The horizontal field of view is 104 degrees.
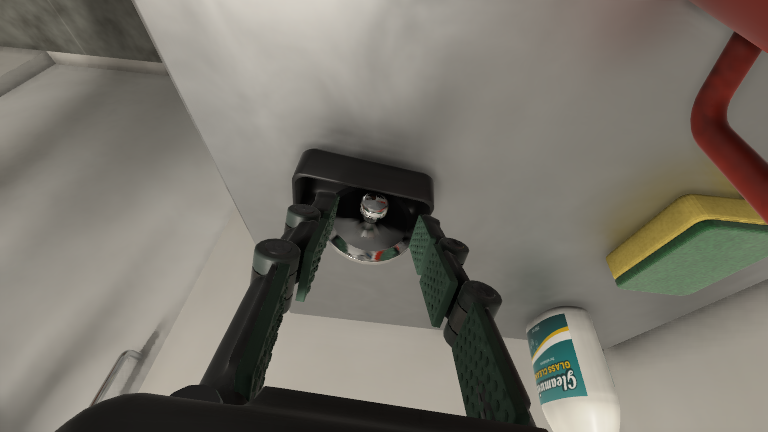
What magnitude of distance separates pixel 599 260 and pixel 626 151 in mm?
140

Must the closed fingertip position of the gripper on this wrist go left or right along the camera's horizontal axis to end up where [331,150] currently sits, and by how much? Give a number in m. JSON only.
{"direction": "left", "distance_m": 0.033}

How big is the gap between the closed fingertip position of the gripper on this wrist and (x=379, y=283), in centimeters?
21.9

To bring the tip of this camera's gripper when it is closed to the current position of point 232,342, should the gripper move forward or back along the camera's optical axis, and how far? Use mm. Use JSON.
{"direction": "back", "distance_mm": 95}

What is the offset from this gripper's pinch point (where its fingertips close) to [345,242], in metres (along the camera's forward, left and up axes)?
(0.028, 0.021, -0.006)

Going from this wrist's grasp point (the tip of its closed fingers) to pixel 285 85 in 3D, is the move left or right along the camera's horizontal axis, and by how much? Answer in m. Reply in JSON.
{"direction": "left", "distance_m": 0.055}

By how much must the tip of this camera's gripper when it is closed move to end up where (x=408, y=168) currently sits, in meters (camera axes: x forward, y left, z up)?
(0.054, -0.023, 0.047)

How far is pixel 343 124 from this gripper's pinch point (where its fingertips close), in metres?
0.081

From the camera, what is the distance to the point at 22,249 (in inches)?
25.76

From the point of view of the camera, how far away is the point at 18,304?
0.582 meters

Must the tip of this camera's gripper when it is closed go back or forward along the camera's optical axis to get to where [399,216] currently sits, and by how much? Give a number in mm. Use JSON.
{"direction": "forward", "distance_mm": 51}

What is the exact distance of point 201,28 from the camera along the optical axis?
160 millimetres

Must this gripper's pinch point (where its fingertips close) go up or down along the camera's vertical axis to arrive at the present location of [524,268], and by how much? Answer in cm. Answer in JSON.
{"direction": "down", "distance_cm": 4.4}

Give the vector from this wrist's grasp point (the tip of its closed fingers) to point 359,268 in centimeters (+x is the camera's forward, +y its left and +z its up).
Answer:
(18.1, 2.4, -5.0)

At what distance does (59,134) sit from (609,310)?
139.1cm

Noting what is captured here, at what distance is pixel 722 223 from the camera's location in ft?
0.649

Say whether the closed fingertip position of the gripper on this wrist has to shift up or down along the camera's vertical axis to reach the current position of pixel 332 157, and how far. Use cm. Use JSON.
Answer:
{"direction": "up", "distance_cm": 5.2}

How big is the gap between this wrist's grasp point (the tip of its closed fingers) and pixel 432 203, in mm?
57

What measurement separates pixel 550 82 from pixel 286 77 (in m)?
0.149

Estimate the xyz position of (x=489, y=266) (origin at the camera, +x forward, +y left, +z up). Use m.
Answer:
(0.321, -0.112, -0.054)
